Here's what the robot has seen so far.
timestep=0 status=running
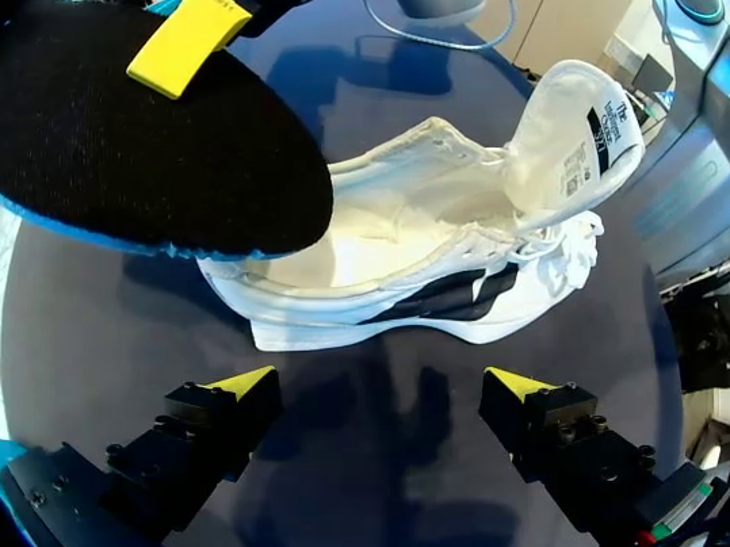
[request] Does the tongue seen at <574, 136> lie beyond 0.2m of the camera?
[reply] No
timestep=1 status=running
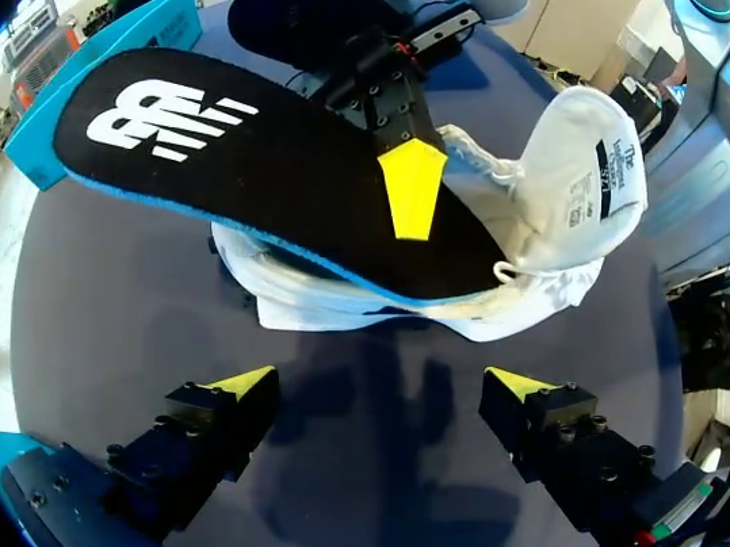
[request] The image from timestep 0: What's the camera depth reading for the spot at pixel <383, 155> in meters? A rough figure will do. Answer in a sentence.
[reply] The spot at pixel <383, 155> appears at a camera distance of 0.13m.
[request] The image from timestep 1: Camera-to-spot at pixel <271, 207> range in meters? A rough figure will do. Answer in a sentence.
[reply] In camera coordinates, the spot at pixel <271, 207> has a depth of 0.08m.
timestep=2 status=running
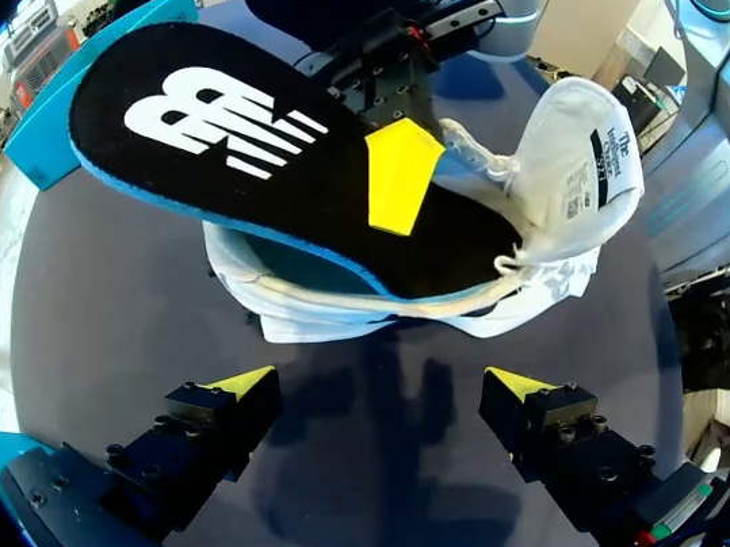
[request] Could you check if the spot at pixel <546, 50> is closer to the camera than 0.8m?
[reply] No
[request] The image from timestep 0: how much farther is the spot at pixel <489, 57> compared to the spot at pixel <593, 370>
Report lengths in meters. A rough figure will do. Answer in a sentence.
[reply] The depth offset of the spot at pixel <489, 57> relative to the spot at pixel <593, 370> is 0.21m.
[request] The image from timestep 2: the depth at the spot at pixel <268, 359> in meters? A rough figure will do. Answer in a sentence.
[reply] The range from the camera to the spot at pixel <268, 359> is 0.19m.
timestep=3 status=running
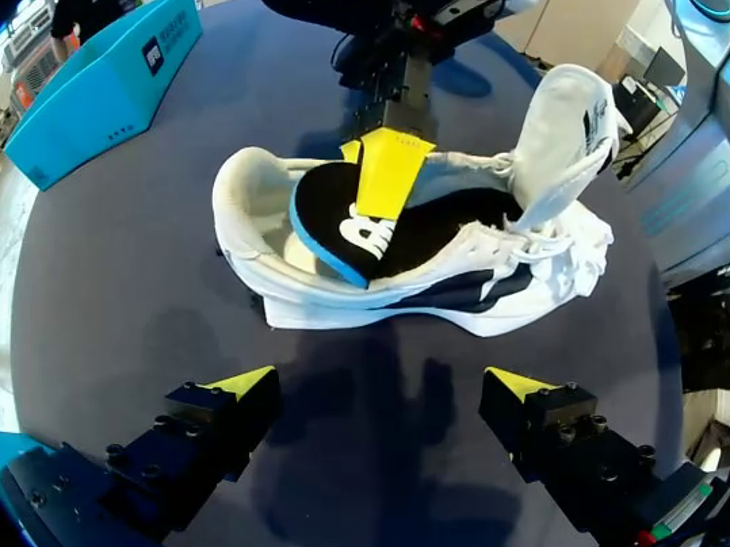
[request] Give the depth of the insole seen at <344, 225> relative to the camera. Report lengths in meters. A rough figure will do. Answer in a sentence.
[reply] The distance from the camera to the insole seen at <344, 225> is 0.12m.
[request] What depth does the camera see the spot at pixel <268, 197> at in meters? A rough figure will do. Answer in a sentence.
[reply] The distance between the lens and the spot at pixel <268, 197> is 0.14m.
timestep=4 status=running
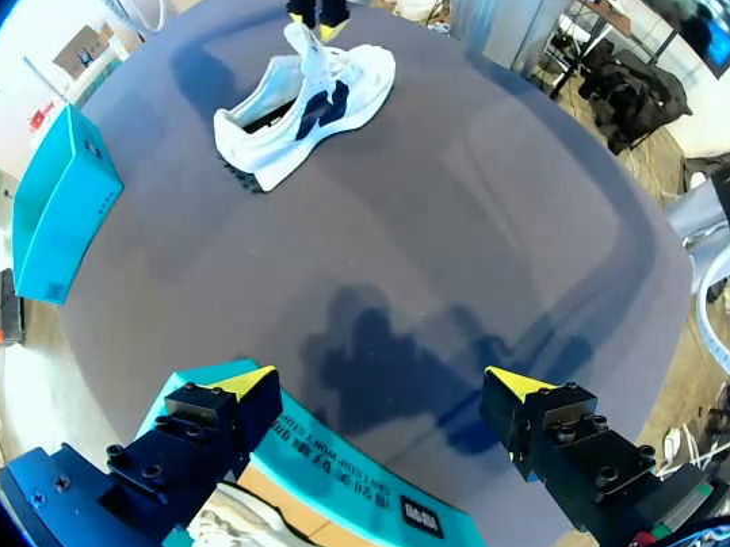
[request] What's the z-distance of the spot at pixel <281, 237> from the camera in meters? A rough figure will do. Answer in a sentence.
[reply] From the lens, the spot at pixel <281, 237> is about 0.34m away.
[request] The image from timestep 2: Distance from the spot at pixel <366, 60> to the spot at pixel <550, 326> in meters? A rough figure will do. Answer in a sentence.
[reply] The 3D distance between the spot at pixel <550, 326> and the spot at pixel <366, 60> comes to 0.24m.
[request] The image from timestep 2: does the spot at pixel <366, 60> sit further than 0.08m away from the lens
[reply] Yes
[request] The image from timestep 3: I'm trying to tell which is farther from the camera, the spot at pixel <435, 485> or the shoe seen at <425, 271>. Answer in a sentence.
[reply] Between the spot at pixel <435, 485> and the shoe seen at <425, 271>, the one lying at greater depth is the spot at pixel <435, 485>.
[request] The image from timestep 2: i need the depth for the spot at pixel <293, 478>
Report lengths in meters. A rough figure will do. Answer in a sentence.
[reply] Seen from the camera, the spot at pixel <293, 478> lies at a depth of 0.16m.
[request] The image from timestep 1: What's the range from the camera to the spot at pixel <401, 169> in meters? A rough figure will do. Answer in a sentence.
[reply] The camera sees the spot at pixel <401, 169> at a depth of 0.11m.
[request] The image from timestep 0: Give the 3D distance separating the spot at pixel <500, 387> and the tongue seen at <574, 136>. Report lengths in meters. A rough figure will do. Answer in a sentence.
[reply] The vector from the spot at pixel <500, 387> to the tongue seen at <574, 136> has a length of 0.11m.
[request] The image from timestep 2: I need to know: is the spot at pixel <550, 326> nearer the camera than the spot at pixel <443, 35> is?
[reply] No
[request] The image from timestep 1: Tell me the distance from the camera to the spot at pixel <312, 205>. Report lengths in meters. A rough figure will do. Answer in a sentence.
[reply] The spot at pixel <312, 205> appears at a camera distance of 0.09m.
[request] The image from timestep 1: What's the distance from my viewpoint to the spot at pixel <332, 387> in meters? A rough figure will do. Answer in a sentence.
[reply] Measured from the camera, the spot at pixel <332, 387> is 0.19m away.
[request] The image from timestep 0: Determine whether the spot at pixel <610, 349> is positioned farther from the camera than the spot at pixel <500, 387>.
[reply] Yes
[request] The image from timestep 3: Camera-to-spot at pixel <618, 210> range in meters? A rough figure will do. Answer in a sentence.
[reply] The camera sees the spot at pixel <618, 210> at a depth of 0.26m.
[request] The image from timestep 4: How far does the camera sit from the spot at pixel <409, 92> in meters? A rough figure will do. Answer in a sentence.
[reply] The spot at pixel <409, 92> has a depth from the camera of 0.38m.
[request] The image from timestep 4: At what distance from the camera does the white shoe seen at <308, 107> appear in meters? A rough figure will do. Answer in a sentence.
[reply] Relative to the camera, the white shoe seen at <308, 107> sits at a depth of 0.29m.
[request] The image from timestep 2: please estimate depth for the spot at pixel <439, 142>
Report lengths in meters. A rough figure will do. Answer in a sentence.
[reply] The spot at pixel <439, 142> has a depth from the camera of 0.10m.
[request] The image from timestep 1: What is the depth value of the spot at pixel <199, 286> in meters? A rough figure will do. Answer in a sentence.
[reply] Looking through the camera, the spot at pixel <199, 286> is about 0.21m away.
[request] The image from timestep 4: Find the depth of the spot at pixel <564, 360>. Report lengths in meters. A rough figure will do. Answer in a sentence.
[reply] The spot at pixel <564, 360> is at a depth of 0.30m.
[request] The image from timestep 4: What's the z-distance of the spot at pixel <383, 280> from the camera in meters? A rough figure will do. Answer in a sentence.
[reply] The spot at pixel <383, 280> is at a depth of 0.33m.
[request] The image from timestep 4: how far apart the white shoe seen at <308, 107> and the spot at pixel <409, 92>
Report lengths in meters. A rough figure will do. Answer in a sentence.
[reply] The straight-line distance between the white shoe seen at <308, 107> and the spot at pixel <409, 92> is 0.19m.
